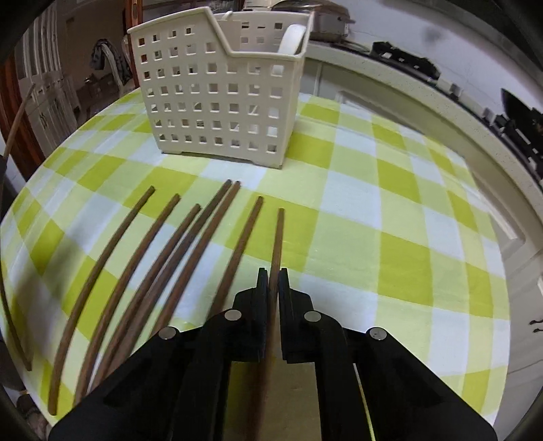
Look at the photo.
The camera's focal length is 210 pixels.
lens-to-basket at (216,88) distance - 13.8 cm
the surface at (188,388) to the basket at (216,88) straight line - 18.4 cm
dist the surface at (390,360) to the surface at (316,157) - 20.0 cm
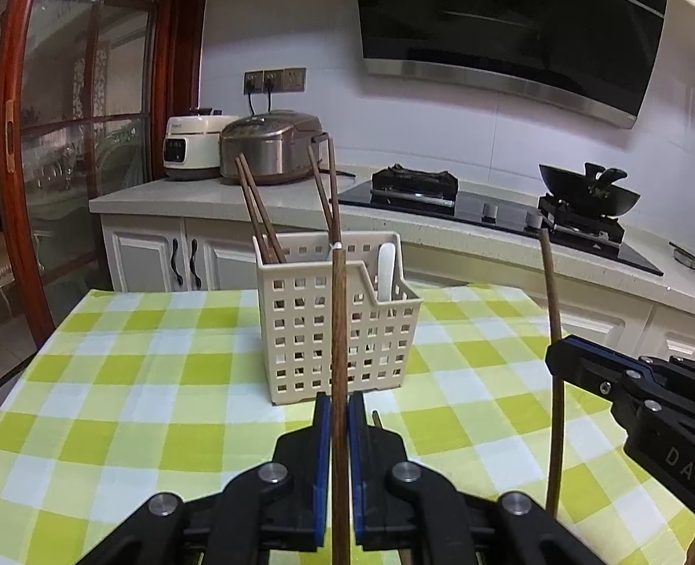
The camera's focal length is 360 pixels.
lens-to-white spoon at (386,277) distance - 36.1 cm
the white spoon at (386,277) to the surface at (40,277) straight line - 112.5 cm
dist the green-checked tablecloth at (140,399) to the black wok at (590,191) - 93.7 cm
